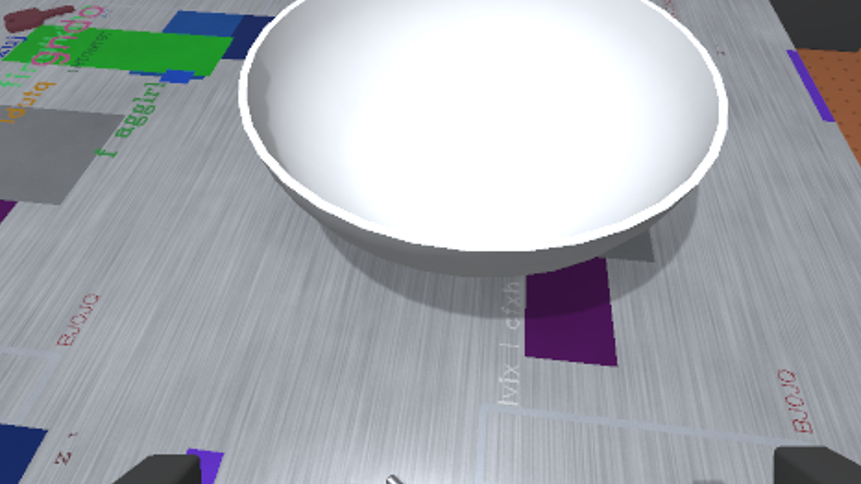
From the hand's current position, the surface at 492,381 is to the right.
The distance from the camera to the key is 13.6 in.
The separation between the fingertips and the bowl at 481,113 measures 8.5 in.
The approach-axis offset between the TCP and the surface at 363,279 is 5.0 in.
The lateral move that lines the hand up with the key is 10.5 in to the left.
